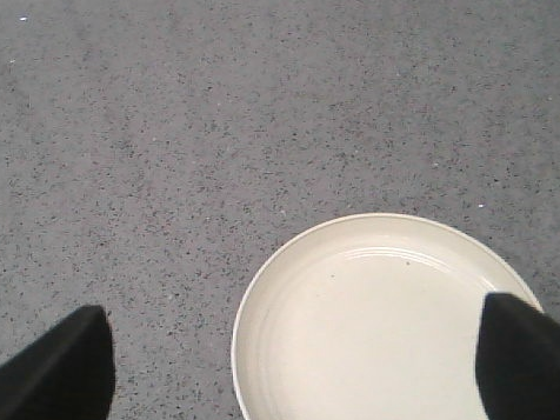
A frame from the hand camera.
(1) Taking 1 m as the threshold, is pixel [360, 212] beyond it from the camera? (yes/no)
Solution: no
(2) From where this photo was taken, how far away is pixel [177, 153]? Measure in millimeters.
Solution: 512 mm
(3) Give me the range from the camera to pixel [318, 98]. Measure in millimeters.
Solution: 544 mm
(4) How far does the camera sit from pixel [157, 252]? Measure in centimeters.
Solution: 44.8 cm
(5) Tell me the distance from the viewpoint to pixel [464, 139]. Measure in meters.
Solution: 0.498 m
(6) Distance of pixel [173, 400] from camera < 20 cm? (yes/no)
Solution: no
